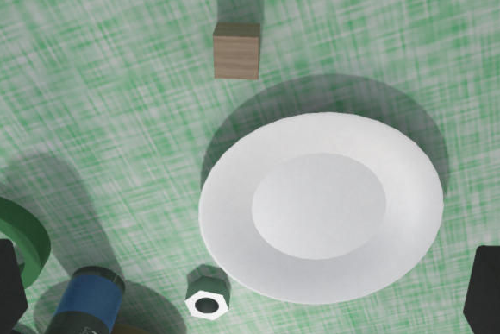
If the end effector should aim straight at the cube near <236, 50>, what in-plane move is needed?
[A] 0.022 metres right, 0.013 metres up
[B] 0.022 metres left, 0.013 metres up
[B]
Compare the nut and the plate near <321, 208>: which is nearer the fingertips?
[A] the plate
[B] the nut
[A]
hmm, the roll of tape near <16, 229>... left of my hand or right?
[A] left
[B] right
[A]
Lateral offset, tool tip to the point at <180, 311>?
[A] 0.099 metres left
[B] 0.099 metres right
[A]
The point at <239, 199> closer than 0.14 metres to the fingertips?
[A] Yes
[B] No
[B]
